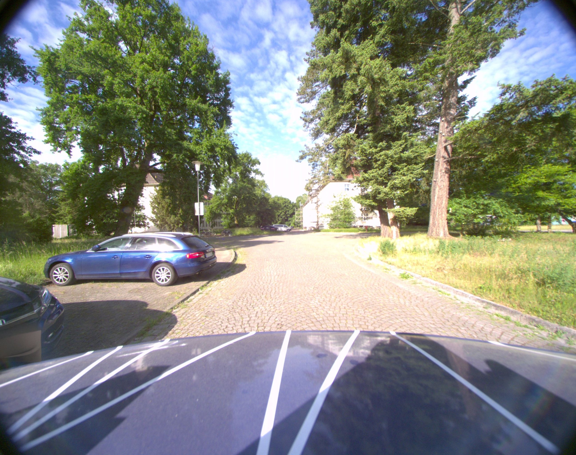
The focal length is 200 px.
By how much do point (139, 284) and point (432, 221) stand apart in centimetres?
1528

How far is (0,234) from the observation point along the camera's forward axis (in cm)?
1674

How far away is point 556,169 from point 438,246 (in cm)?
1607

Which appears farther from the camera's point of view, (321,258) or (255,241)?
(255,241)

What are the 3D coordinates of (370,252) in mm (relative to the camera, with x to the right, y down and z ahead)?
(4392, 1246, 10876)

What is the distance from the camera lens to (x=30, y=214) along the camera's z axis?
20.4m

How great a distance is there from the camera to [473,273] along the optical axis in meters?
5.18

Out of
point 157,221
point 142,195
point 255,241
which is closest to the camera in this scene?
point 142,195

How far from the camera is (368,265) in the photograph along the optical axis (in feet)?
27.9

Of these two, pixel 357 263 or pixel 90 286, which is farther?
pixel 357 263

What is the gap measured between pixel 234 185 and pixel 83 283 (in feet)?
166

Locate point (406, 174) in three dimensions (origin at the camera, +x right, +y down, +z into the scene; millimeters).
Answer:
(6898, -3231, 11928)

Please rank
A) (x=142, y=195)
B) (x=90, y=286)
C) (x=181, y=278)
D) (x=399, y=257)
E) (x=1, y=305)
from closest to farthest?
(x=1, y=305) → (x=181, y=278) → (x=90, y=286) → (x=399, y=257) → (x=142, y=195)

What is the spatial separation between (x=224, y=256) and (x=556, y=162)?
103 ft

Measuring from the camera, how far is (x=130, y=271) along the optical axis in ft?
17.7

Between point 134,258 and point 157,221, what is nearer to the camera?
point 134,258

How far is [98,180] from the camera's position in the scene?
19433 millimetres

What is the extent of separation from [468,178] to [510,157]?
2348 mm

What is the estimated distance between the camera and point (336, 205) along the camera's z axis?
40967 mm

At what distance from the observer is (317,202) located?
209 feet

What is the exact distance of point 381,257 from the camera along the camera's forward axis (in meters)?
8.96

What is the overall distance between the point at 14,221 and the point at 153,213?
2201cm

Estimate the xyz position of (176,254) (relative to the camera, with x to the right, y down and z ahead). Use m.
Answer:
(-3.11, 0.68, 5.59)
